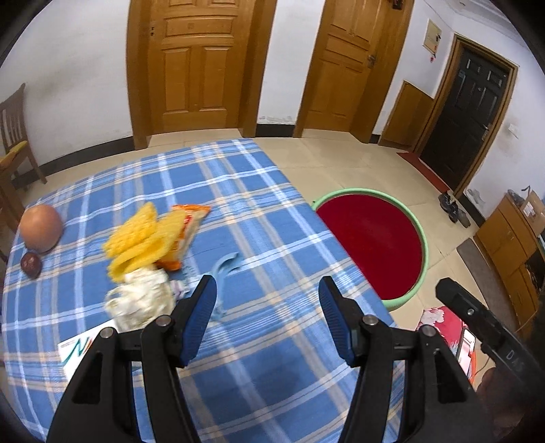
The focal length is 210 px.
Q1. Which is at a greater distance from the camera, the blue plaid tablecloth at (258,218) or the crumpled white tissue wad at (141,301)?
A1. Farther: the blue plaid tablecloth

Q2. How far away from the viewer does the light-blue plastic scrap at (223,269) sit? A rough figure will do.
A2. Approximately 22 centimeters.

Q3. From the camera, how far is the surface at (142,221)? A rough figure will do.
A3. Approximately 16 centimeters.

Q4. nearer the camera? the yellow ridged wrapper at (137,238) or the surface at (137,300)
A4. Looks like the surface at (137,300).

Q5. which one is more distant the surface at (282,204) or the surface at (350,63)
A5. The surface at (350,63) is the more distant one.

